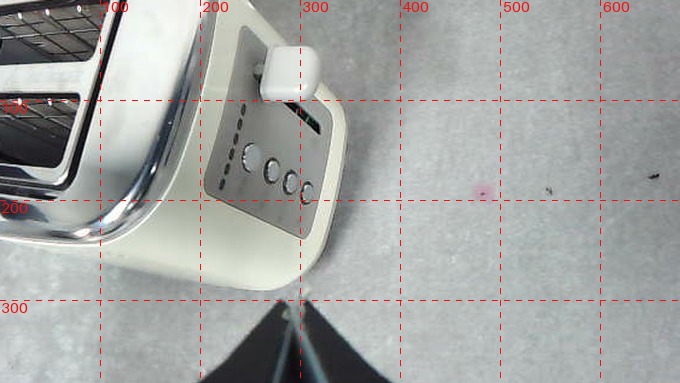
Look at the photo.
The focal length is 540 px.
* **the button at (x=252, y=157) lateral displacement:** left 25 millimeters
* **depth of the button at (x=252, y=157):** 273 millimeters
